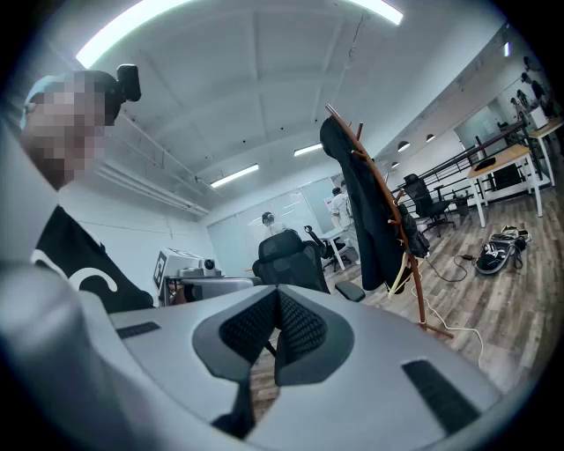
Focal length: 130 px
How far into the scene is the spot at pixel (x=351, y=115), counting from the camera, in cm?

305.3 centimetres

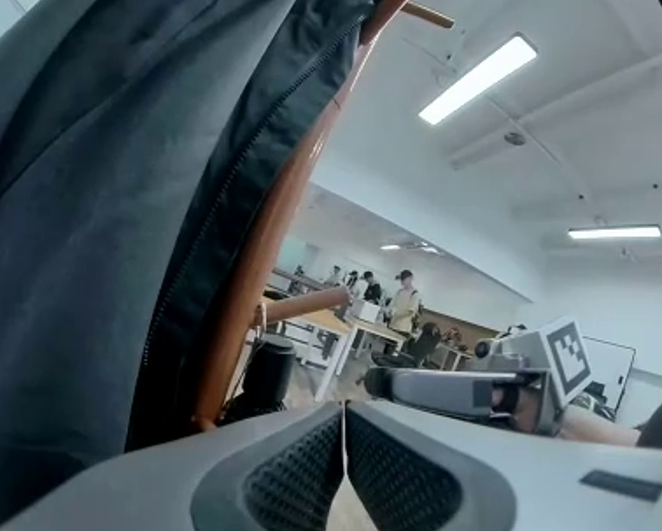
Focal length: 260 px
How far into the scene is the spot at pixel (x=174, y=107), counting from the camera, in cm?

6.7 centimetres

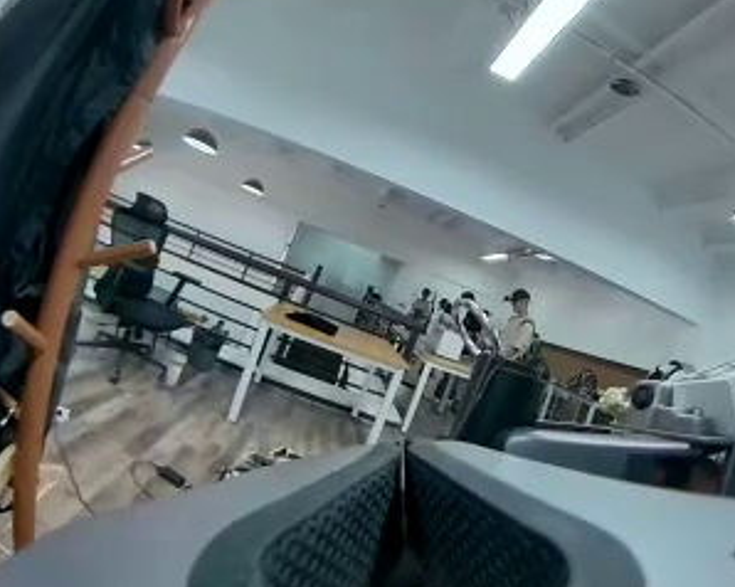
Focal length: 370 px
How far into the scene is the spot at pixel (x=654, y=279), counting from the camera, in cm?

355.0 centimetres

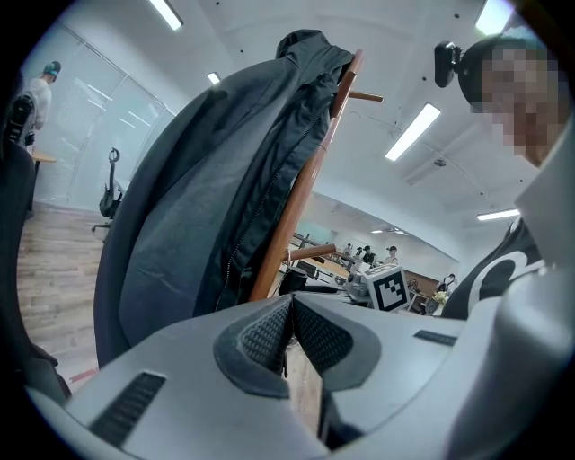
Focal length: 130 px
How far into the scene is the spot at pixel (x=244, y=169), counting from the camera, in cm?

10.5 centimetres

